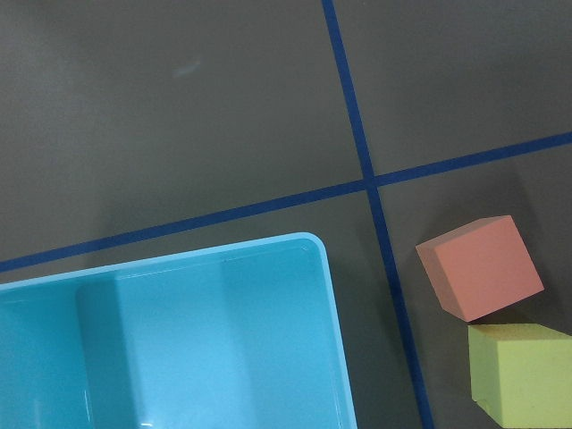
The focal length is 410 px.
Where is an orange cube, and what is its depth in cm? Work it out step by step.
Pixel: (480, 266)
Edge pixels: (433, 288), (526, 247)
Size in the image = sqrt((526 - 433)**2 + (288 - 247)**2) = 102 px
Actual size ~ 8.1 cm
Depth = focal length * actual size / size in the image = 410 * 8.1 / 102 = 32.6 cm
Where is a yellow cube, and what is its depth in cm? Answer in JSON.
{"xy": [523, 370], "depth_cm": 31.1}
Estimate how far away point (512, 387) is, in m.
0.311
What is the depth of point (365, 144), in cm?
38.5
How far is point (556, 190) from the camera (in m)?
0.374
